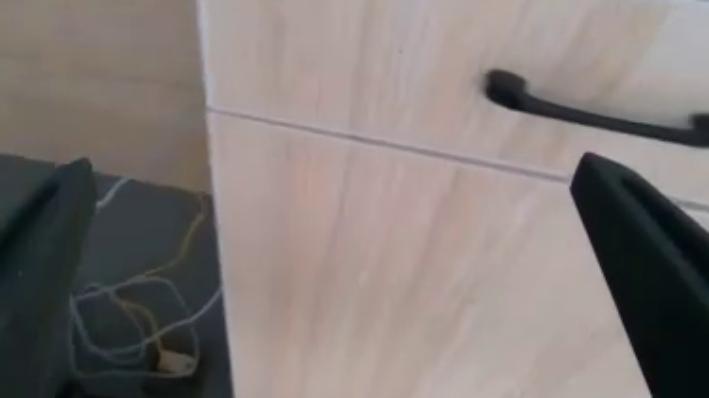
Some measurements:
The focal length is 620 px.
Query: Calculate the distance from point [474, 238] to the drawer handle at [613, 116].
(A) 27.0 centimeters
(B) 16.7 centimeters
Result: B
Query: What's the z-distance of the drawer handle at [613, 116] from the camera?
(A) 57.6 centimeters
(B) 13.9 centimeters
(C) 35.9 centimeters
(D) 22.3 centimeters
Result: C
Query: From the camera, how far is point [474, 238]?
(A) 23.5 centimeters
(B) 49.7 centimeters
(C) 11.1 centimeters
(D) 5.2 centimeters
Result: B
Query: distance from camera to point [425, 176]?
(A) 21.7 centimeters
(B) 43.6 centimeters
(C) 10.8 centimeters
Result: B
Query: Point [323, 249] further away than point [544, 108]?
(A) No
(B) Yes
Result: B
